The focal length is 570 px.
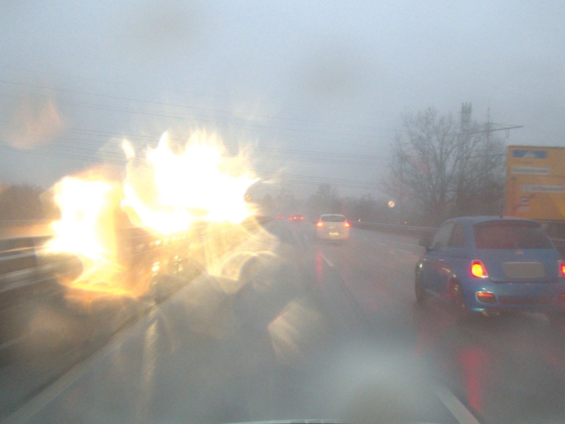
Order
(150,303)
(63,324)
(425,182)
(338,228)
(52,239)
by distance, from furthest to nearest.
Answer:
(425,182) → (338,228) → (52,239) → (150,303) → (63,324)

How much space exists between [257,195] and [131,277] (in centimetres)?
4191

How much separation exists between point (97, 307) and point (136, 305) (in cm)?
59

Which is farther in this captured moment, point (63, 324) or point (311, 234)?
point (311, 234)

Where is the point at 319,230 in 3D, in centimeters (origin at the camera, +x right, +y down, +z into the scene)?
(175, 83, 2729)

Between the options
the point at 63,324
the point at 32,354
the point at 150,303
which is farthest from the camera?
the point at 150,303

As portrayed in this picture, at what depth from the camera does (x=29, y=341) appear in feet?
21.1

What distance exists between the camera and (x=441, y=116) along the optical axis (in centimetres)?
2644

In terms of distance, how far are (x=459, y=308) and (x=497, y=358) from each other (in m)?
0.68

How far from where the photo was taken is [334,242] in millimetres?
27064

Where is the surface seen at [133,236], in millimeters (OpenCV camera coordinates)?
(-4245, 676, 16496)

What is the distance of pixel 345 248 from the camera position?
27.2 m

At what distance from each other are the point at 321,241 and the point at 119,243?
1320 cm

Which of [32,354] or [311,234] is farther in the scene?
[311,234]

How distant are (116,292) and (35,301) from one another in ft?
13.7

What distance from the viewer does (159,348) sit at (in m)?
6.49

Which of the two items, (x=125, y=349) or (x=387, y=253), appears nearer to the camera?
(x=125, y=349)

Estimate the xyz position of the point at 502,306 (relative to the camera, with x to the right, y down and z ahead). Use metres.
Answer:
(2.57, 1.05, 6.56)

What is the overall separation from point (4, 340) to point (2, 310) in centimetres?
68

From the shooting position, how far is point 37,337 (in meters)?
6.73

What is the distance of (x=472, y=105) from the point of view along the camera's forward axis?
2626cm

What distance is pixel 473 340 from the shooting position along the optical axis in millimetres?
6617

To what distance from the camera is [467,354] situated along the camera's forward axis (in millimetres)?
6485
